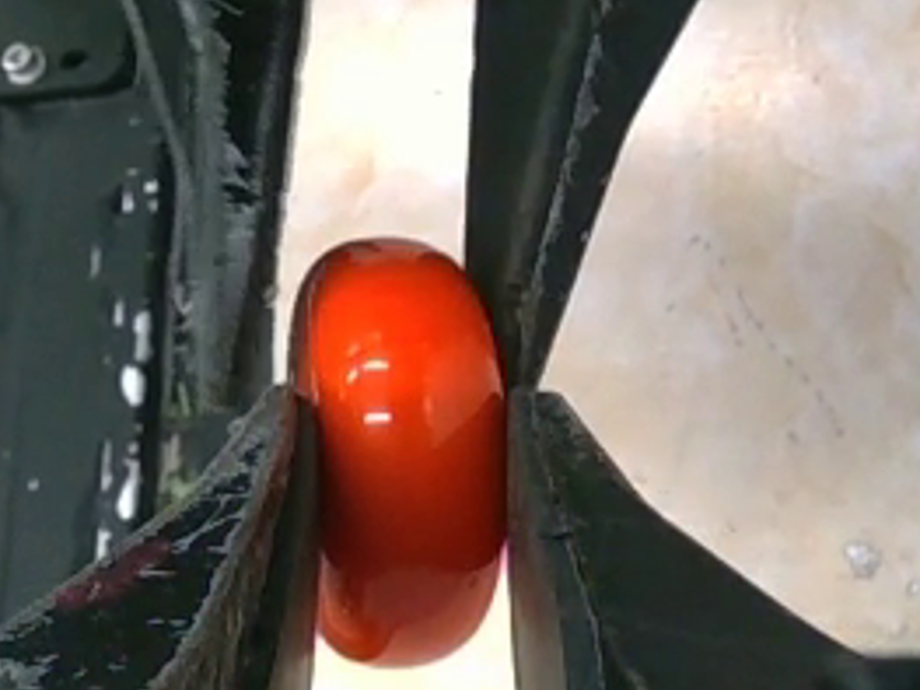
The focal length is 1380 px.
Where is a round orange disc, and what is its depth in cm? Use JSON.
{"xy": [400, 380], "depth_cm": 13.8}
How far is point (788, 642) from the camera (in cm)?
8.1
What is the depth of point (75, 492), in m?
0.411
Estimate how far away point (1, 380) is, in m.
0.426
